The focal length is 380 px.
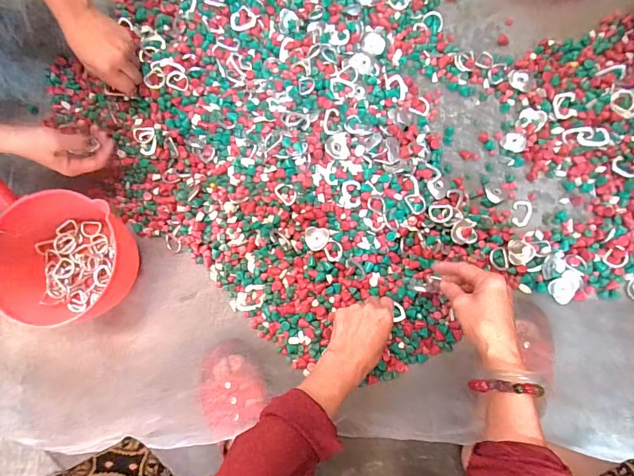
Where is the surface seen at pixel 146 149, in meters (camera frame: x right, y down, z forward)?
(-0.274, -0.142, 0.610)

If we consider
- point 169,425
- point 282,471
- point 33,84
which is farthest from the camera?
point 33,84

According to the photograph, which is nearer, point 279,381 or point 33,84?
point 279,381

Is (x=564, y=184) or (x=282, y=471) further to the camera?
(x=564, y=184)

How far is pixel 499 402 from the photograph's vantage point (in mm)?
344

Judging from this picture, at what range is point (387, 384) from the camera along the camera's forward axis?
20.88 inches

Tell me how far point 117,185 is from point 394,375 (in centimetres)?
52.6

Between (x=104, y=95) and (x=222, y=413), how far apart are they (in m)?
0.53

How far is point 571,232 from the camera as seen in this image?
553mm

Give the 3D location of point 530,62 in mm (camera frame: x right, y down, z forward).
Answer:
(329, -270, 585)

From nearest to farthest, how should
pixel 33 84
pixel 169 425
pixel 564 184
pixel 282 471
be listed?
pixel 282 471 → pixel 169 425 → pixel 564 184 → pixel 33 84

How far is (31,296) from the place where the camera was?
56.3 centimetres

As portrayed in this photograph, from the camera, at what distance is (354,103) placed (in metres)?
0.57

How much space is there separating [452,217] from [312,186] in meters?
0.21

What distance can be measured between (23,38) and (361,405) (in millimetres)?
778

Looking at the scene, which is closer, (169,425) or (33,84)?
(169,425)

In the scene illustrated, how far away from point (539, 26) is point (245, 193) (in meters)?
0.53

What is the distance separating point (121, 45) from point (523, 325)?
686mm

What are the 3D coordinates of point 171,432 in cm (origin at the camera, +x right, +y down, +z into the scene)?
(-19.2, 25.6, 50.0)

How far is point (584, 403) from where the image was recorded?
47.6cm

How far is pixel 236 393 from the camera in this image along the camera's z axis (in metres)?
0.52

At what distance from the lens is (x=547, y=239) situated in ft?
1.81

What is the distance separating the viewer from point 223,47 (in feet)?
2.01
